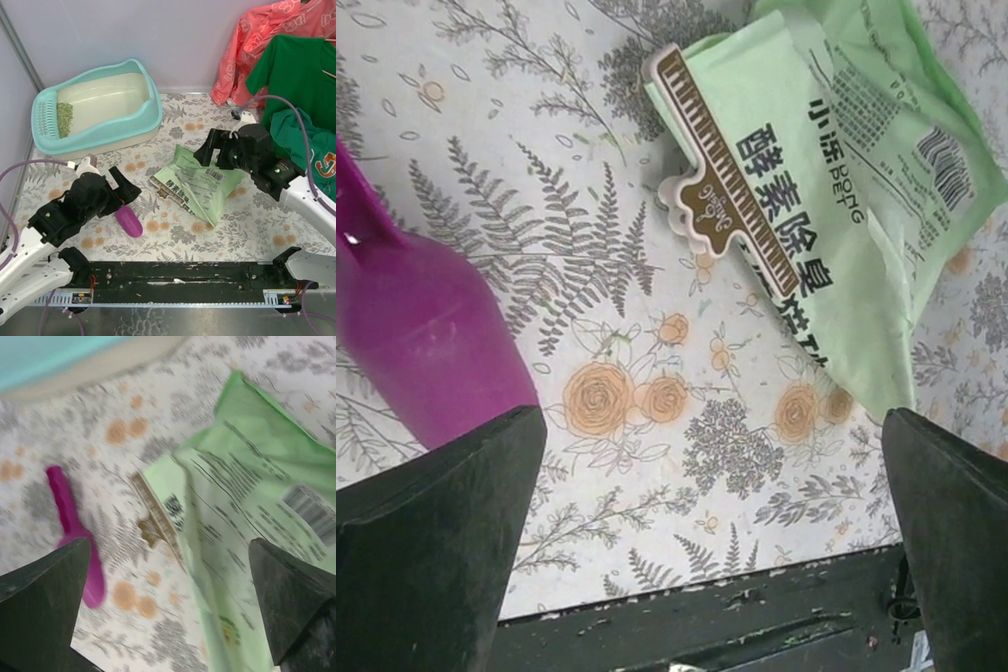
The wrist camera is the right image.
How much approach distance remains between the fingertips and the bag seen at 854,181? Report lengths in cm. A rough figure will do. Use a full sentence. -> To be level with the bag seen at 854,181, the gripper must still advance 22 centimetres.
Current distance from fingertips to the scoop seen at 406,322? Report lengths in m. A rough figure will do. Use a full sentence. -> Distance from the claw tips to the scoop seen at 406,322 is estimated at 0.13 metres.
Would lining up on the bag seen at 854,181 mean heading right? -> yes
